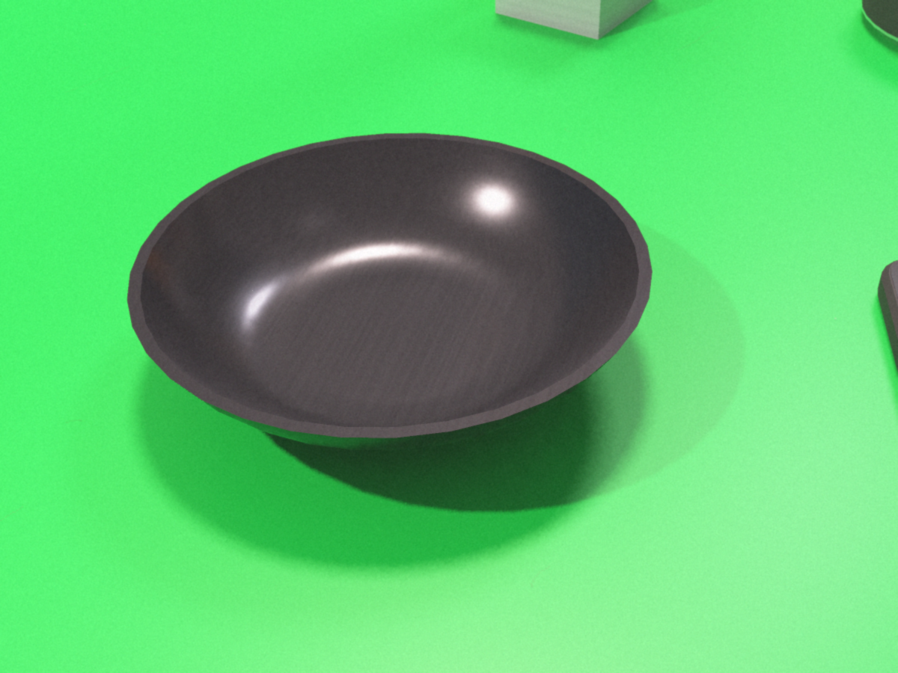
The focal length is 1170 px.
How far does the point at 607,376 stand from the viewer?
0.910 ft

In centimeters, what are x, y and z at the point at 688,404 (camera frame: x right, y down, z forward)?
(5.5, 1.6, 26.9)

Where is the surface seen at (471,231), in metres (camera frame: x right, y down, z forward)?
(0.006, -0.028, 0.311)

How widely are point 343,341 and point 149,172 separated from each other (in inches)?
4.38

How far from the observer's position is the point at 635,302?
25.6 cm

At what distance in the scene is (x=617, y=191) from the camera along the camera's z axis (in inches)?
13.47

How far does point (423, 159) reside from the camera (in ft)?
1.04

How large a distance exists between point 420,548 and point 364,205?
11.3 cm

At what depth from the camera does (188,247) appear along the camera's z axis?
28.9 centimetres

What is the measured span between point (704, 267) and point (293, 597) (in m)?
0.15

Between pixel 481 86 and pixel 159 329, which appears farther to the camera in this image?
pixel 481 86

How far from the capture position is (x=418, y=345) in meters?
0.28

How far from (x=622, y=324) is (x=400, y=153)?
9.6cm

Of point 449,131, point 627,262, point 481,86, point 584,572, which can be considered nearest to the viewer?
point 584,572

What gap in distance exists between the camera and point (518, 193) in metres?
0.31

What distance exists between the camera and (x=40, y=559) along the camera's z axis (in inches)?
9.33

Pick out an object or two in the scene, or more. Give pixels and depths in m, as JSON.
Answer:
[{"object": "bowl", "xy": [390, 289], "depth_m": 0.300}]

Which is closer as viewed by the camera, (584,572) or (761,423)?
(584,572)
